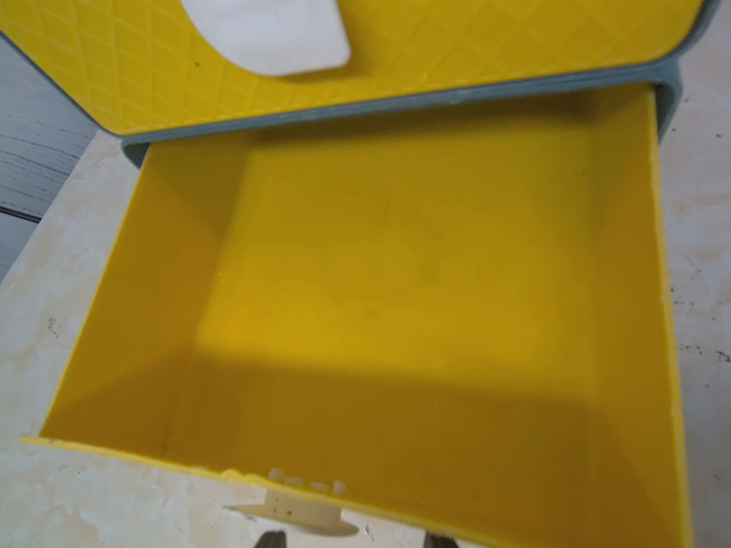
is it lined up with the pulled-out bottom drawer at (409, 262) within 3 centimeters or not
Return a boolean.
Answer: False
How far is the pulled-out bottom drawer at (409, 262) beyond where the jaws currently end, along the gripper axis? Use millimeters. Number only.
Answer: 82
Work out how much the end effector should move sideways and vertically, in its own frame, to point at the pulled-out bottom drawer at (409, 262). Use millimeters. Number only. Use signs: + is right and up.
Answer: [19, 36]
